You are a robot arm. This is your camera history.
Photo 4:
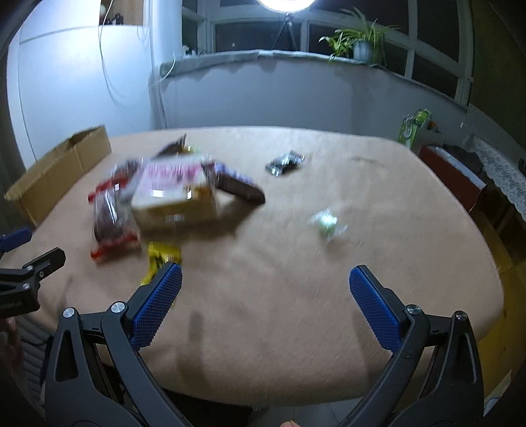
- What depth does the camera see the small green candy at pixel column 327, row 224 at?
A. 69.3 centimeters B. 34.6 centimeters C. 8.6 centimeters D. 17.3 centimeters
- D. 17.3 centimeters
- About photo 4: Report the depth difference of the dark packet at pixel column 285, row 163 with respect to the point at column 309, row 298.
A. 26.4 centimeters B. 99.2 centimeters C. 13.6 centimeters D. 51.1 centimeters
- C. 13.6 centimeters
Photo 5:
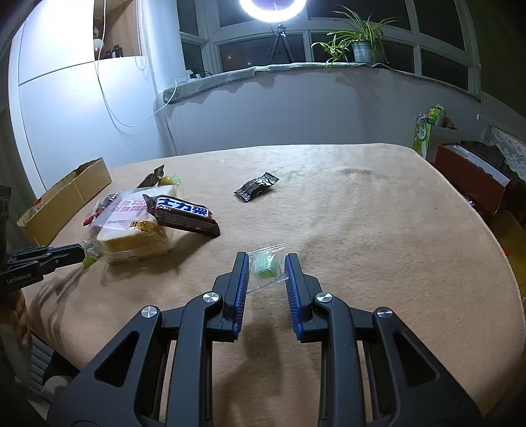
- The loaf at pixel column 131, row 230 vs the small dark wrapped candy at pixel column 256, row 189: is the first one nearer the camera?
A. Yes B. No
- A. Yes
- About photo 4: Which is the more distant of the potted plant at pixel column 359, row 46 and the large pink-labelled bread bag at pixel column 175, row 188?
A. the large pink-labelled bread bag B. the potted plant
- B. the potted plant
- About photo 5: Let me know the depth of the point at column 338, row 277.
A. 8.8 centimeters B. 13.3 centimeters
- B. 13.3 centimeters
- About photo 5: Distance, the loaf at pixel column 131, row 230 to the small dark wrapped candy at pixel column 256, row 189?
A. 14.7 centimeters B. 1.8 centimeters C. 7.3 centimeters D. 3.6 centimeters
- A. 14.7 centimeters
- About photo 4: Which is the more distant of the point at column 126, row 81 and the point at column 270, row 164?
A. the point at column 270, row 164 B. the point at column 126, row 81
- B. the point at column 126, row 81
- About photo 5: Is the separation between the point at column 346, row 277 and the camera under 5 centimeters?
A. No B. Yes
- A. No
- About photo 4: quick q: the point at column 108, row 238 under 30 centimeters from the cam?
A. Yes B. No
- A. Yes
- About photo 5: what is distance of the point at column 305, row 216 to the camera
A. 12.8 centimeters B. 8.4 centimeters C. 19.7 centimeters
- C. 19.7 centimeters
